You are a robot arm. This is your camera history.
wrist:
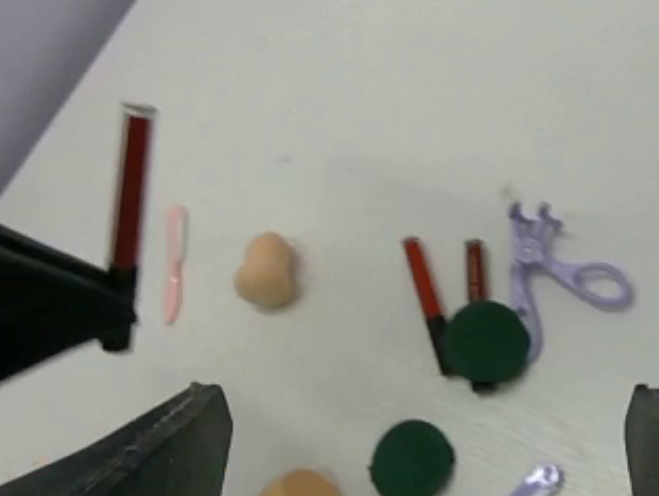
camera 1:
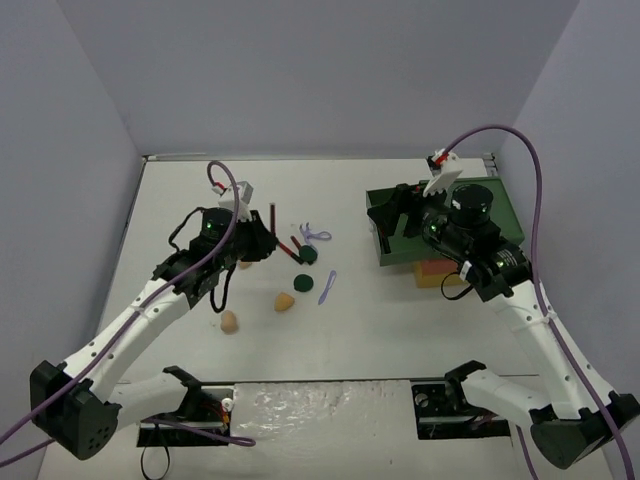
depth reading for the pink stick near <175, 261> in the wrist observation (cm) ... 66
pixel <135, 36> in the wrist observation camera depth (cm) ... 83
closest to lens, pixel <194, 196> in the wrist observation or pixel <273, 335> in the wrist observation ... pixel <273, 335> in the wrist observation
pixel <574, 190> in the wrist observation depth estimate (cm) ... 53
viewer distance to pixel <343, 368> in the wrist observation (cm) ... 55
